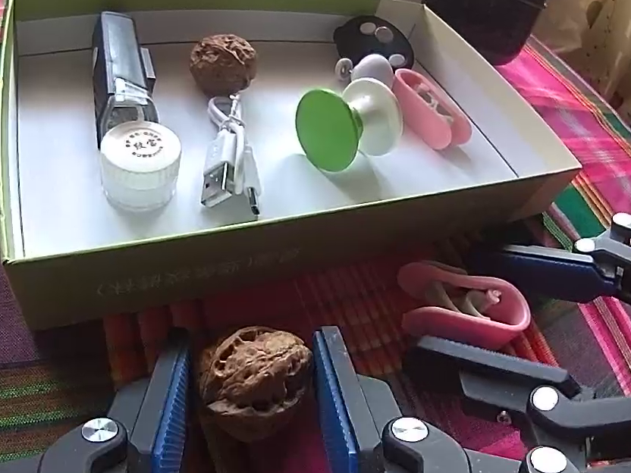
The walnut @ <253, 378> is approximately 2.8 cm in width.
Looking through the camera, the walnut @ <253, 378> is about 10.0 cm away.
